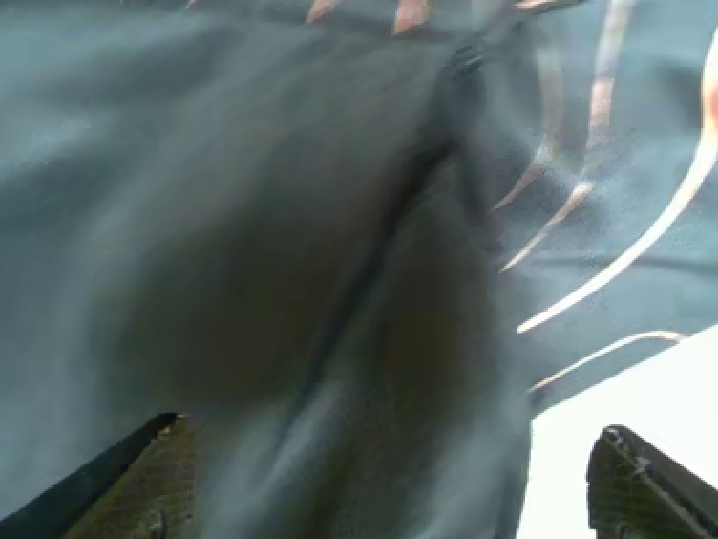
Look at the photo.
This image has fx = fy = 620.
* **the fabric at <316, 159> side relative to gripper (left/right):** left
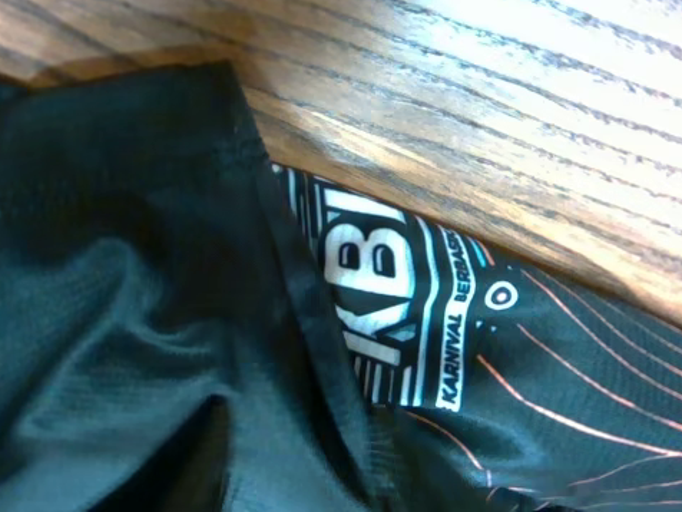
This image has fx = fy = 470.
* **the fabric at <164, 330> side relative to gripper (left/right):** left
